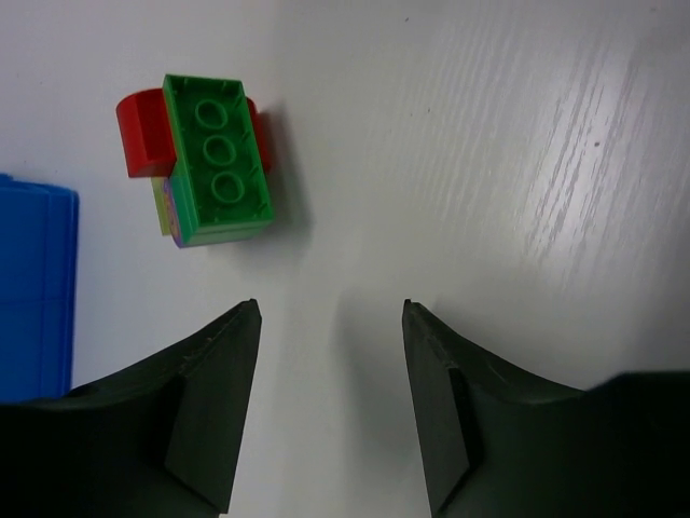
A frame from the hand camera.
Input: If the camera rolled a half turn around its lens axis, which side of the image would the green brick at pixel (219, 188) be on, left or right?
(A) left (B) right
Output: B
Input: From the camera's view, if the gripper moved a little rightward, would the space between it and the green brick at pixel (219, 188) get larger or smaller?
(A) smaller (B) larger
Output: B
